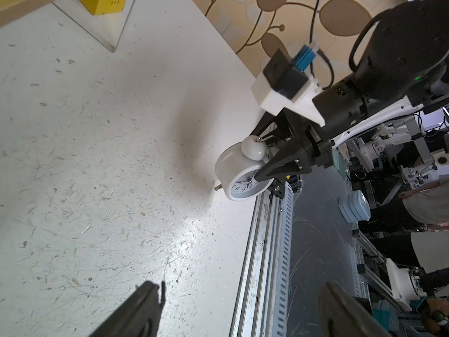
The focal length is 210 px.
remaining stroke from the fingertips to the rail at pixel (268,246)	25.7 cm.
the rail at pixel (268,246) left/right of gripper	Right.
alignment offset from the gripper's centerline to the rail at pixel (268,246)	Right: 5.9 cm, down: 23.0 cm.
